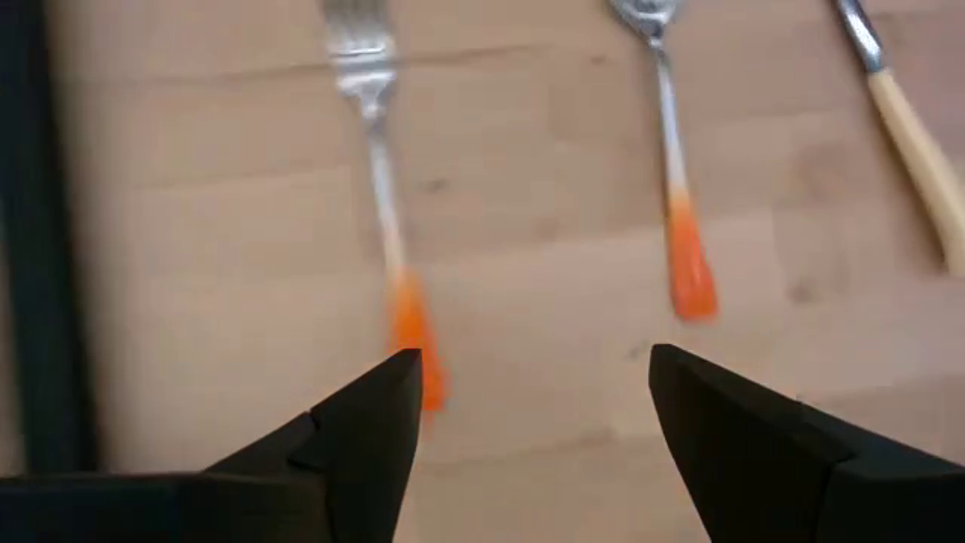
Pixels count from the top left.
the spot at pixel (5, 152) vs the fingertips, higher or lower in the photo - higher
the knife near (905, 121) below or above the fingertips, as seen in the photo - above
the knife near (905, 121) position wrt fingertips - right: 21.4cm / up: 4.5cm / forward: 17.6cm
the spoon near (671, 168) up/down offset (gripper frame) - up: 2.4cm
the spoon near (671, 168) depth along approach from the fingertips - 14.5cm
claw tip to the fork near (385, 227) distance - 13.2cm
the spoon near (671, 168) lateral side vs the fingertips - right
